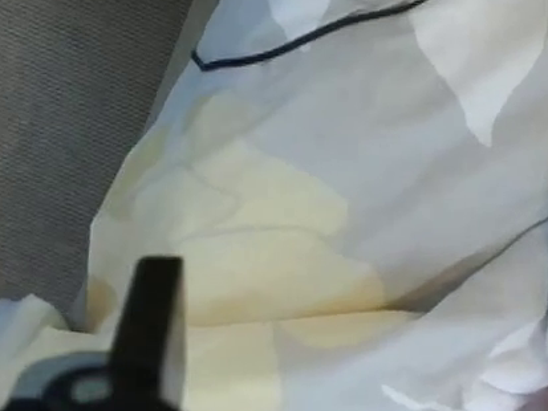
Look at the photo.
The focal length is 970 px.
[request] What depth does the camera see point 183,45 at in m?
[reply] 0.988 m
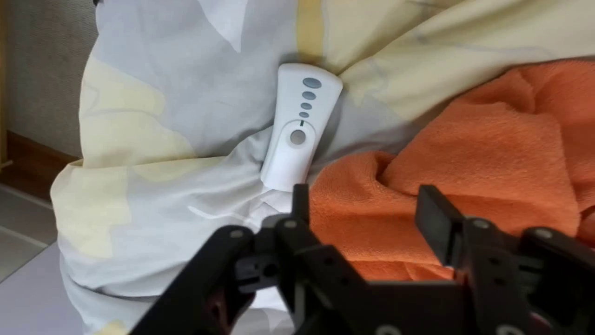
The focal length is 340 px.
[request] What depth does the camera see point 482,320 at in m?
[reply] 0.072 m
